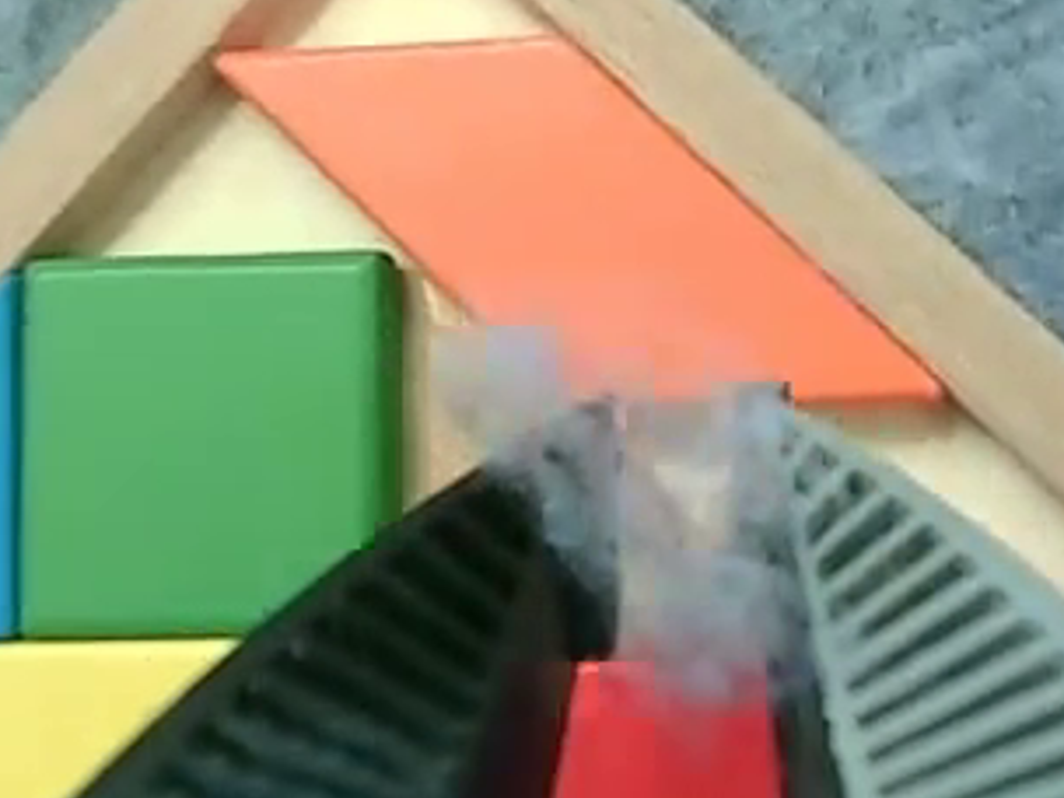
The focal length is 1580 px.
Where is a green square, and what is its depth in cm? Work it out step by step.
Pixel: (208, 414)
Endpoints: (22, 444), (397, 444)
Size in pixels = 397 - 22 = 375 px
Real size ≈ 3.6 cm
Depth = focal length * real size / size in pixels = 1580 * 3.6 / 375 = 15.2 cm
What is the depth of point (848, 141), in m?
0.154
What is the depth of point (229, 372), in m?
0.148
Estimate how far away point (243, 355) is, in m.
0.148
